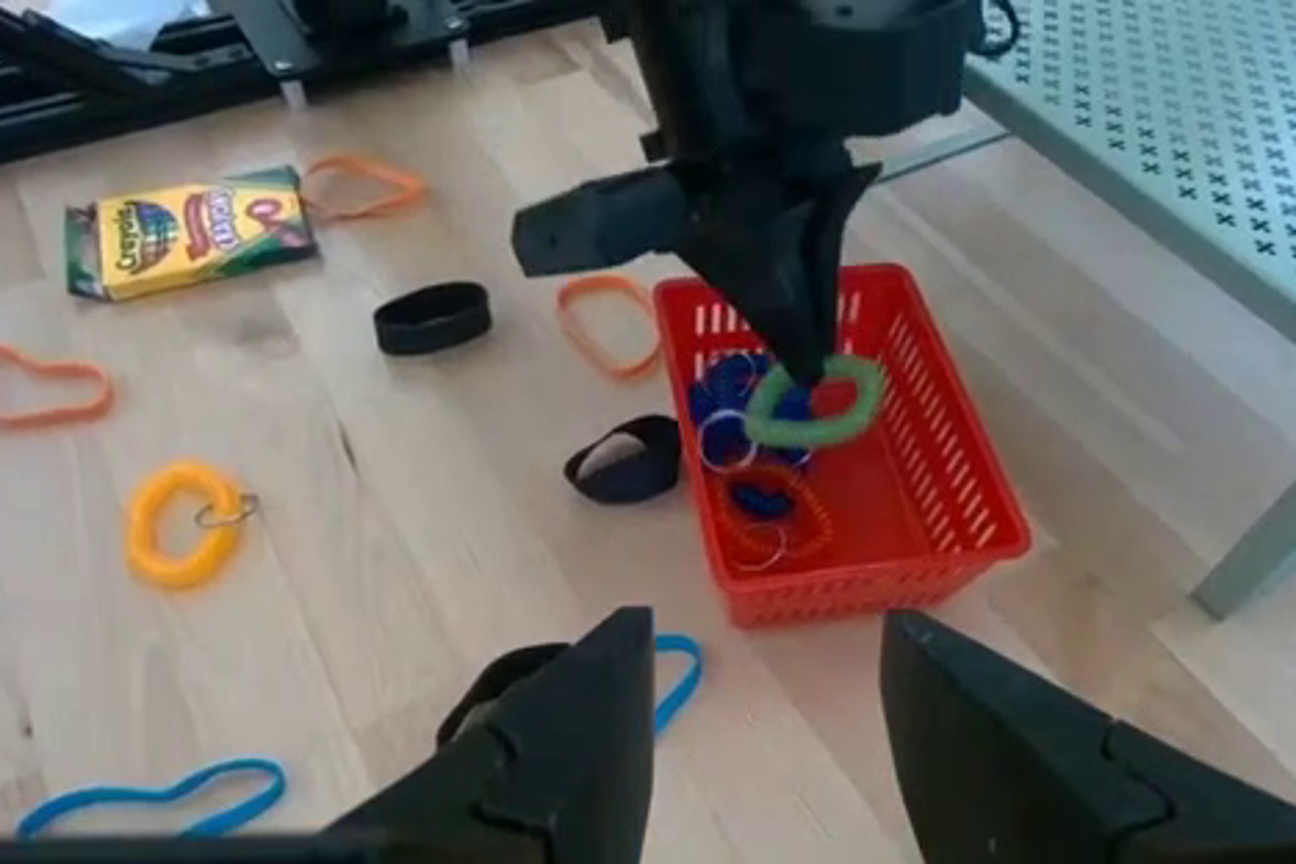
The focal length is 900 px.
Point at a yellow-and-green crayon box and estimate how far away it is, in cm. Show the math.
Location: (192, 234)
Edge pixels: (68, 259), (303, 209)
Apparent size = sqrt((303 - 68)**2 + (259 - 209)**2) = 240 px
True size ~ 11.4 cm
Depth = focal length * true size / apparent size = 900 * 11.4 / 240 = 42.8 cm
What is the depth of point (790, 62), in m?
0.27
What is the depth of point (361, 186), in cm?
49.8
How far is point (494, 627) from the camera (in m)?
0.34
